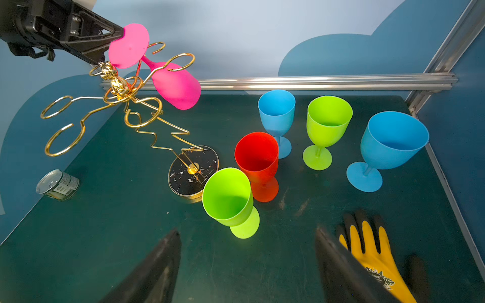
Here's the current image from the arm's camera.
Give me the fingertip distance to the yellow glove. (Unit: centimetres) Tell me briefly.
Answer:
Right now, the yellow glove is 33.8 cm from the gripper tips.
